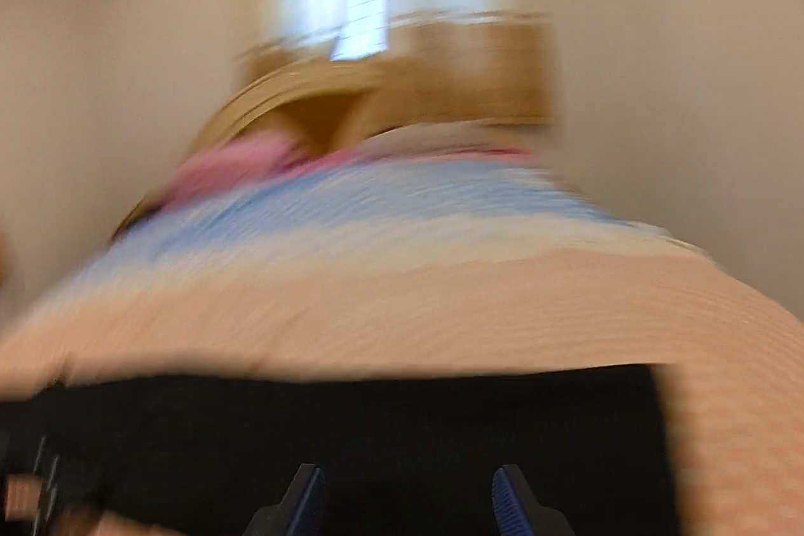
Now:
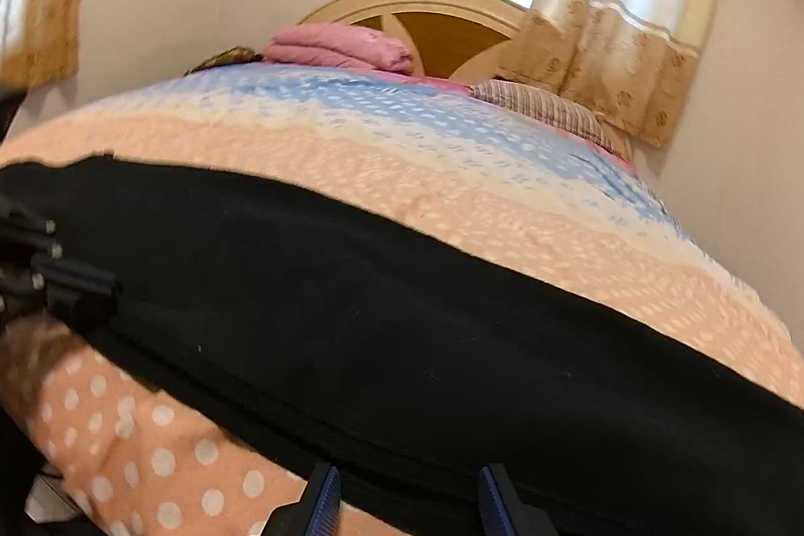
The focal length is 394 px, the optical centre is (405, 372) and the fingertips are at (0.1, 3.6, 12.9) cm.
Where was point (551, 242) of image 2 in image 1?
[404, 306]
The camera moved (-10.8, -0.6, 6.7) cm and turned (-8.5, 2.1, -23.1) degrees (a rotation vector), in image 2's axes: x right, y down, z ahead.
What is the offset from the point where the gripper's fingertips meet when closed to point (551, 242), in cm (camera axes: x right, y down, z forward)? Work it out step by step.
Same point in image 1: (404, 306)
Lens distortion: too large to triangulate
Depth by eye ≈ 31.4 cm
Right of the camera ≈ 12.9 cm
Down from the camera ≈ -11.3 cm
Offset = (right, down, depth) − fingertips = (12.9, -11.3, 31.4) − (0.1, 3.6, 12.9) = (12.8, -14.9, 18.5) cm
Between the fingers? no
